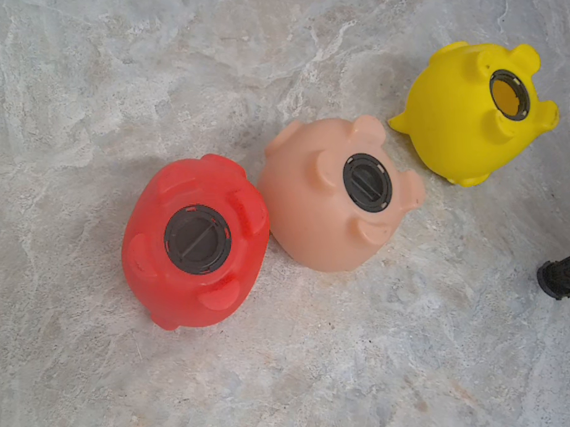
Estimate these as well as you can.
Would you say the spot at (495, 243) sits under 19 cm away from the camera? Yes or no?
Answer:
no
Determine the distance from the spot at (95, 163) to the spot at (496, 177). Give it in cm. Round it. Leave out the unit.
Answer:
41
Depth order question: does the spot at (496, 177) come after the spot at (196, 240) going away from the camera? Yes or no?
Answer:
yes
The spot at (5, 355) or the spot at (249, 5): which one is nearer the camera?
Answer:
spot at (5, 355)
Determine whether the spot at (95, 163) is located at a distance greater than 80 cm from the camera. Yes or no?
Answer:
no
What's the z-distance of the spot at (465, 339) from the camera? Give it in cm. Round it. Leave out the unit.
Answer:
40
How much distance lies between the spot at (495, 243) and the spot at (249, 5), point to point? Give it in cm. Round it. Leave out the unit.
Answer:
35
